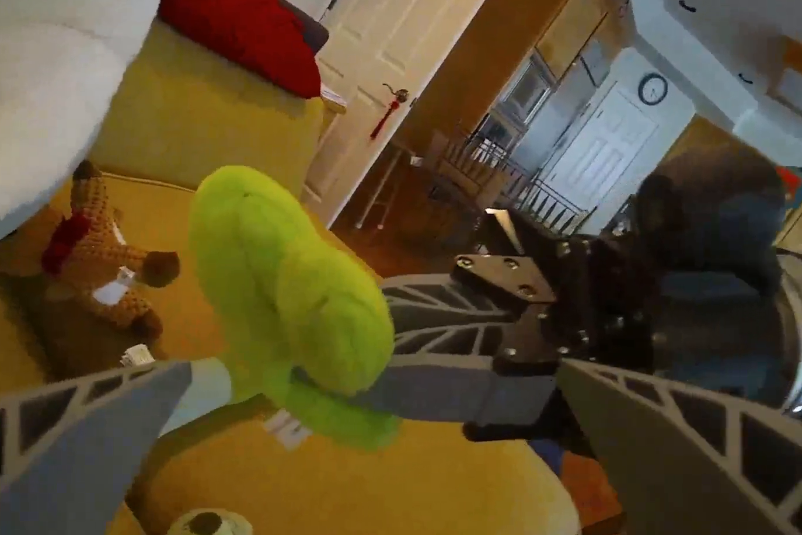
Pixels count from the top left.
### Give an estimate of the overall length of the cactus @ (289, 296).
about 8.5 cm

### I want to know how far the cactus @ (289, 296) is from the camera.
about 14.1 cm

